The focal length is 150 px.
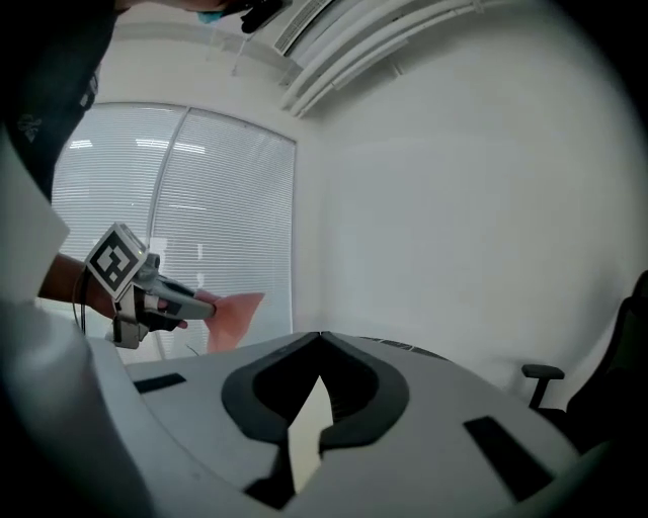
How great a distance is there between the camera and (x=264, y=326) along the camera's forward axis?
117.9cm

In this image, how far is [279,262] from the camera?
1.297 metres

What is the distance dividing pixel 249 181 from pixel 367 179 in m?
0.961

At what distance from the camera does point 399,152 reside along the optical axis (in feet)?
2.837

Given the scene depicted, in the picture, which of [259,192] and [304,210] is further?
[304,210]

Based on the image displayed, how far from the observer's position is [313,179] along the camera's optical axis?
149.1 centimetres

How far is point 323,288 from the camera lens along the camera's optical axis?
4.732 ft

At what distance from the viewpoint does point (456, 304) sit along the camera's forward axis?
24.26 inches

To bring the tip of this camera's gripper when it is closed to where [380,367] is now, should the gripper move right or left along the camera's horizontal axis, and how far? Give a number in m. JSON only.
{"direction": "right", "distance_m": 0.033}

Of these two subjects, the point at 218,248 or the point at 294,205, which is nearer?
the point at 218,248

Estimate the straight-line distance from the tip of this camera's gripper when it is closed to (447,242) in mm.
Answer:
873

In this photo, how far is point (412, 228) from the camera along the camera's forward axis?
0.824 m

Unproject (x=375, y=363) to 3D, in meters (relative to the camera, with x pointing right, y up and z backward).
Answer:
(0.024, -0.051, -0.063)

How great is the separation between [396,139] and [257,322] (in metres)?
1.766

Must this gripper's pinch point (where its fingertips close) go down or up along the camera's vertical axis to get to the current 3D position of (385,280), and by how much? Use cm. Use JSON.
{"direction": "down", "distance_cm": 10.1}

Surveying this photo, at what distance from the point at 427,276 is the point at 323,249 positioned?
937 millimetres

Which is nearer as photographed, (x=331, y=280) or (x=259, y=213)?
(x=259, y=213)

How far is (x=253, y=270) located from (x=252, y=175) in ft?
2.658

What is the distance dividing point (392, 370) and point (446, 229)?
89.6 centimetres

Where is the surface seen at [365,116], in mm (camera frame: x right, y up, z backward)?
(369, 1273, -1069)

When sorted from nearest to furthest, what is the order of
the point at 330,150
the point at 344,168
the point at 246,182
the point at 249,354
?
the point at 249,354 < the point at 246,182 < the point at 344,168 < the point at 330,150

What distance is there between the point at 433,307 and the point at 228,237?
142.5cm

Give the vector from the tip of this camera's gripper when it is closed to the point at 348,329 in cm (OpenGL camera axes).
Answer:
(20.6, -53.1, -105.5)

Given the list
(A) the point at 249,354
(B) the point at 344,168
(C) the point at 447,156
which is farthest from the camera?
(B) the point at 344,168

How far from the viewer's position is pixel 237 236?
3.553 ft

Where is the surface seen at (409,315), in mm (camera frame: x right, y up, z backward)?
(506, -343, -806)

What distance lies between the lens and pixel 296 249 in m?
1.375
